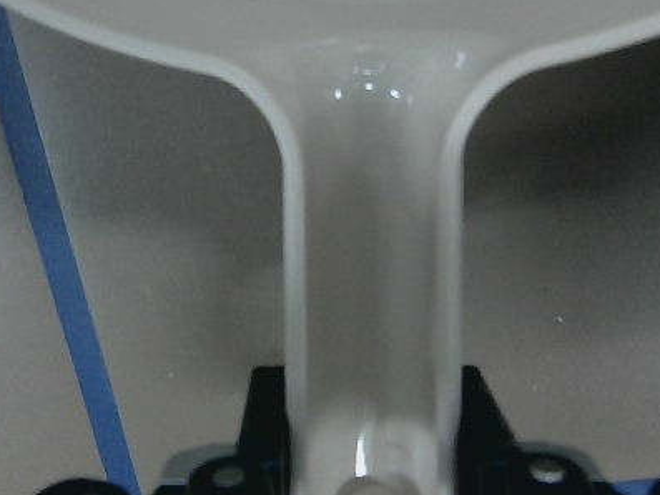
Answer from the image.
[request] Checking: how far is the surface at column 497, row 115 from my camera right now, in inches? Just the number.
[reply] 8.0
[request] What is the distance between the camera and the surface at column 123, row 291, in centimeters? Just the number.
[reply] 22.4
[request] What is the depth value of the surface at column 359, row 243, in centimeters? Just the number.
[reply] 15.9
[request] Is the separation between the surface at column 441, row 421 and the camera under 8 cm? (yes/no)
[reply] No.
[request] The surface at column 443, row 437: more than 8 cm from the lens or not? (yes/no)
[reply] Yes.
